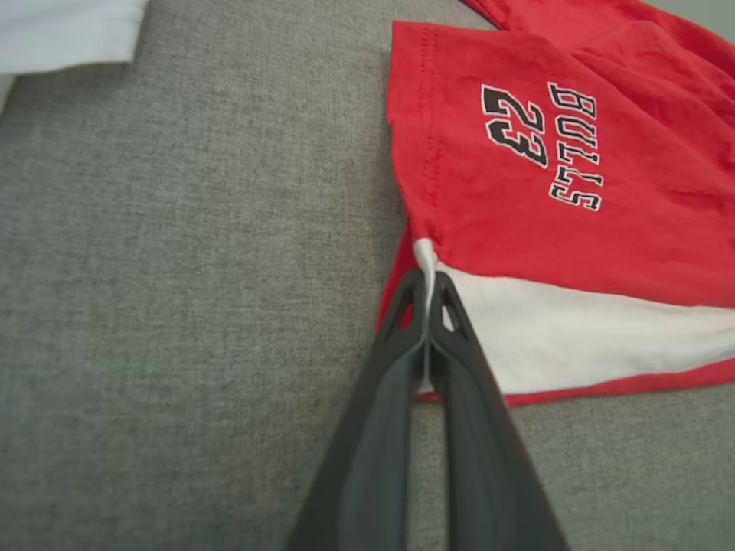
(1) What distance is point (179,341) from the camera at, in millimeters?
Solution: Approx. 89mm.
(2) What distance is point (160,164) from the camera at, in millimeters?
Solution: Approx. 103mm.
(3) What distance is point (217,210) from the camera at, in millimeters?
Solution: Approx. 103mm.
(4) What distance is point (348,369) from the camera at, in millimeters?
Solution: Approx. 97mm.
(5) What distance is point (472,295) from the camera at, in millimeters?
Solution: Approx. 114mm.
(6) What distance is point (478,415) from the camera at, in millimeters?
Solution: Approx. 66mm.
